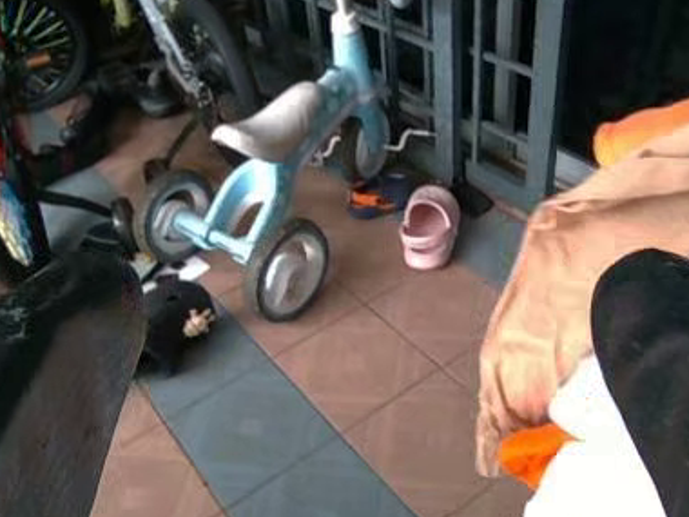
Operator: Measure how far pixel x=205, y=86 and the peach cloth seen at x=650, y=191 are from each other.
Robot: 120.4 cm.
Operator: Identify whichever of pixel x=129, y=490 and the peach cloth seen at x=650, y=191 lies farther from the camera.
Robot: Pixel x=129, y=490.
Operator: What's the distance to pixel x=145, y=429 from the camera position?
Robot: 106.0 cm.
Operator: From the camera, how far is pixel x=323, y=296?
Robot: 121.4 cm.
Operator: What's the spatial distance between pixel x=323, y=296 and pixel x=443, y=332?
Robot: 21.1 cm.
Operator: Check the photo: how much farther is pixel x=330, y=57 than pixel x=443, y=332?
Robot: 38.9 cm.
